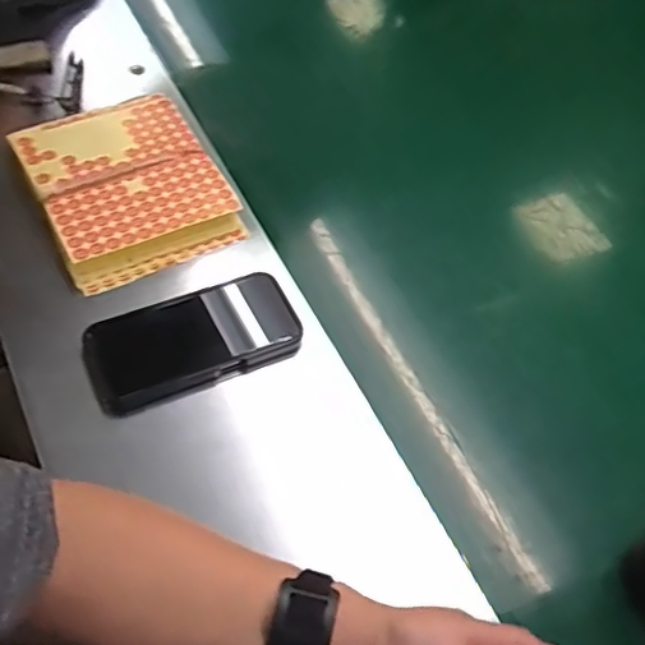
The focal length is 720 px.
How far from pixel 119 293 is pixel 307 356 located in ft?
0.60

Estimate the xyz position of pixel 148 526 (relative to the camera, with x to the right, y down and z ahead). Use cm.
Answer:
(-10.6, 12.4, 43.4)

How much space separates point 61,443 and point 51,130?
32.1 cm

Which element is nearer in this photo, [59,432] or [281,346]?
[59,432]

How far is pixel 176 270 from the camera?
63.0 cm

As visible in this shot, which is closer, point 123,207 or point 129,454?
point 129,454

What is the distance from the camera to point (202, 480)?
53.4 centimetres

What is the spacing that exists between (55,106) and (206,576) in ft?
1.65

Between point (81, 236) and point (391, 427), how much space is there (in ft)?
1.02

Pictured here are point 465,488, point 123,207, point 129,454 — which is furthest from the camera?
point 123,207

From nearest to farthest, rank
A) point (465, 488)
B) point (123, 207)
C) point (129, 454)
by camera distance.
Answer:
point (129, 454) → point (465, 488) → point (123, 207)

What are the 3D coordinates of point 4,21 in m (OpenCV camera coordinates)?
(-0.329, -0.312, 0.741)

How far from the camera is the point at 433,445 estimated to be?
0.59 m

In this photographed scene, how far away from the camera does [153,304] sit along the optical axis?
0.60 m

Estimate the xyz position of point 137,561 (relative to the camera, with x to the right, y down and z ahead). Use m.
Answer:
(-0.110, 0.142, 0.423)

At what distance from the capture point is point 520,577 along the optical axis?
20.75 inches

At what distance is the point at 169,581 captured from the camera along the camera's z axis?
16.71 inches

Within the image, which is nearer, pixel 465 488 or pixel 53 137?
pixel 465 488

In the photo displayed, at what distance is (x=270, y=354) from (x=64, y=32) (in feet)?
1.64

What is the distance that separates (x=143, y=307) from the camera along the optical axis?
0.61m

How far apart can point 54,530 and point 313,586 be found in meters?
0.16

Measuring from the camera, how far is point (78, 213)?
2.031 feet

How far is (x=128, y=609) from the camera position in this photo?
0.42 m
